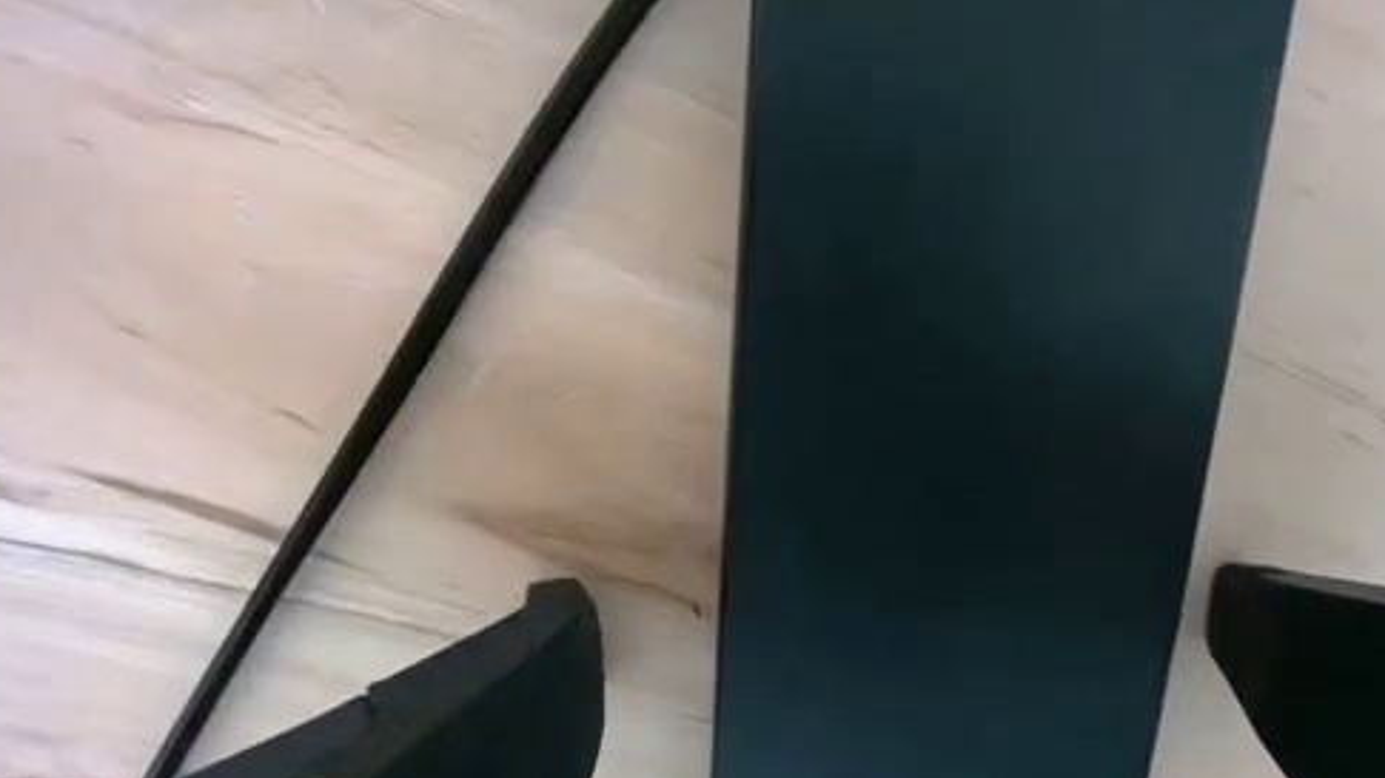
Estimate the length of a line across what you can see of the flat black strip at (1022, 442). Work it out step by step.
True size ≈ 4.7 cm
Edges: (733, 427), (1209, 452)
Size in pixels = √((1209 - 733)² + (452 - 427)²) = 477 px
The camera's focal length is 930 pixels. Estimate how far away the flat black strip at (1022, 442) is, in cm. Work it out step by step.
Depth = focal length × true size / size in pixels = 930 × 4.7 / 477 = 9.2 cm
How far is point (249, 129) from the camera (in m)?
0.08
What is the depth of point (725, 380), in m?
0.09
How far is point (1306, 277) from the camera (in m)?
0.09
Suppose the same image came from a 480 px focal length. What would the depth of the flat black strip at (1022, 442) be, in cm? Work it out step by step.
Depth = focal length × true size / size in pixels = 480 × 4.7 / 477 = 4.7 cm
